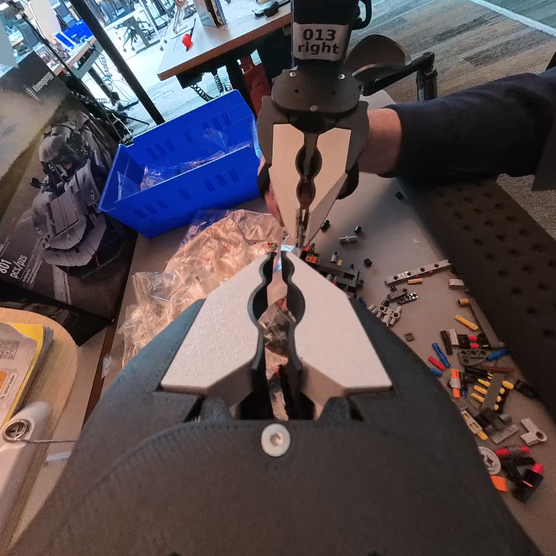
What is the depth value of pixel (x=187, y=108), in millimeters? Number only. 2581
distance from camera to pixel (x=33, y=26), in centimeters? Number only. 177.8
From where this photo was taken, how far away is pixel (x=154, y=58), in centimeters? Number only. 382.7
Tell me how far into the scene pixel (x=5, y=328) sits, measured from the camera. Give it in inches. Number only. 5.9
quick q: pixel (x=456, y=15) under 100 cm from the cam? no
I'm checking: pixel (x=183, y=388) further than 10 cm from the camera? no
